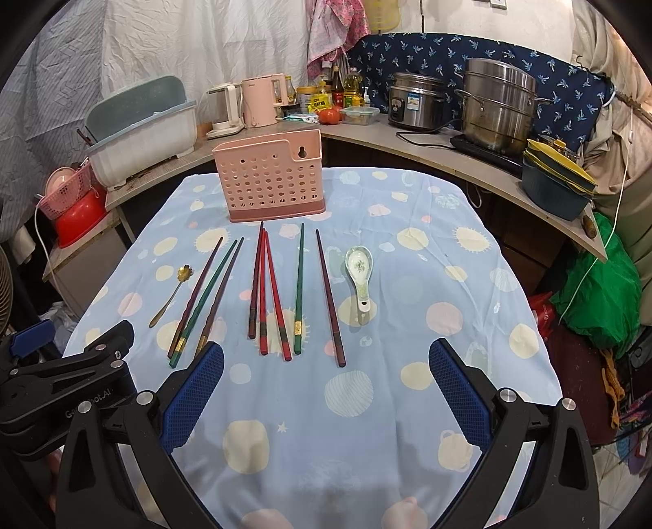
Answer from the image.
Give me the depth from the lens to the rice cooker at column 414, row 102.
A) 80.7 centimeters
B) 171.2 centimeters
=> A
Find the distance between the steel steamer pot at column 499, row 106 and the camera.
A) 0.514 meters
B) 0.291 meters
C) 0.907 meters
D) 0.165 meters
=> A
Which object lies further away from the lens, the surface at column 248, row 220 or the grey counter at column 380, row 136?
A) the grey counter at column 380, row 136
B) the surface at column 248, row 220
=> A
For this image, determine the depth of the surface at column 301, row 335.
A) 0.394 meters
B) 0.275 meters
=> B
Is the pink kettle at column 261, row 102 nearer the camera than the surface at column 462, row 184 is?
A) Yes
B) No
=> B
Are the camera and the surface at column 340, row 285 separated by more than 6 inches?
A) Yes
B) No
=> A
